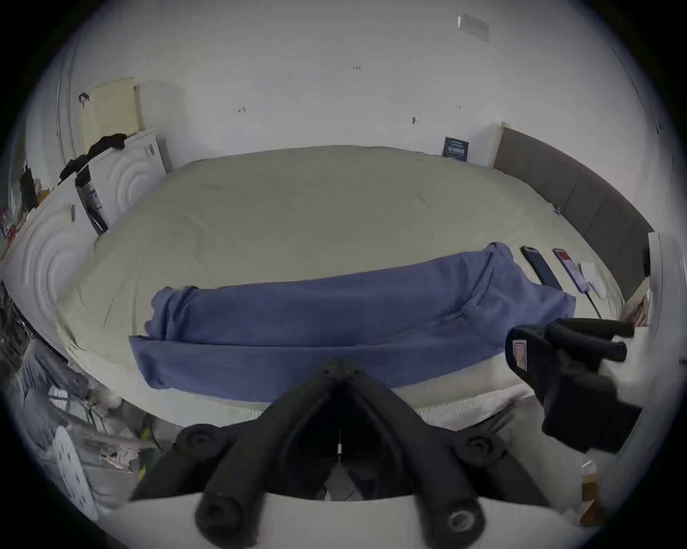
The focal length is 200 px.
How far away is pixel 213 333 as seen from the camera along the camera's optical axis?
0.203 m

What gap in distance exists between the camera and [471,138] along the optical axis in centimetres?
91.3

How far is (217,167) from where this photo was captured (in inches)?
28.74

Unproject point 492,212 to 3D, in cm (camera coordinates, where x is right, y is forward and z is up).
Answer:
(43.7, 47.3, 18.4)

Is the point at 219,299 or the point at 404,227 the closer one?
the point at 219,299

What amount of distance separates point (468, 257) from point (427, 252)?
8.0cm

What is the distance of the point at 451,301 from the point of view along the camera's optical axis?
233mm

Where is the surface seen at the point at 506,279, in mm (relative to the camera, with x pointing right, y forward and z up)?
(230, 227, -6)

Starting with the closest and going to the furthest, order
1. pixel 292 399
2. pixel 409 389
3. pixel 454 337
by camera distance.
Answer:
pixel 292 399 < pixel 409 389 < pixel 454 337

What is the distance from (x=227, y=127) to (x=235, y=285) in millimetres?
1181

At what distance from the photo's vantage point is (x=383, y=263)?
0.309 m

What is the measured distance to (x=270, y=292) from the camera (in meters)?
0.244

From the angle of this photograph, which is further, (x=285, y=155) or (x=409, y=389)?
(x=285, y=155)

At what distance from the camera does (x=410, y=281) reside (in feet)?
0.851

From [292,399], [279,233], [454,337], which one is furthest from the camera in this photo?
[279,233]

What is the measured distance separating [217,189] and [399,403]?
69.1 cm

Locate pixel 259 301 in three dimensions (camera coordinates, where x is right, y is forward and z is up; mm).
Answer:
(-103, 233, -32)

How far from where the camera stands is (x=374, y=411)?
0.065 metres

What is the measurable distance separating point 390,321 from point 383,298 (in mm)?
32

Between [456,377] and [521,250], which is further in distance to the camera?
[521,250]

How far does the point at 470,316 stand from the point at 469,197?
0.497m

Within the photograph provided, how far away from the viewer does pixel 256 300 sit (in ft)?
0.769

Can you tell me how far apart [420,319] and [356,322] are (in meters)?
0.075
